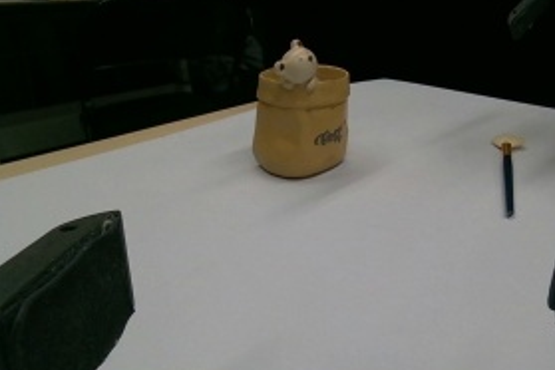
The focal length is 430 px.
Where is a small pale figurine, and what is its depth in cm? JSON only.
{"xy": [297, 66], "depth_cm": 31.0}
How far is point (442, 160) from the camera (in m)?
0.399
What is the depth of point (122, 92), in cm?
162.4
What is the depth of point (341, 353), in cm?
19.8
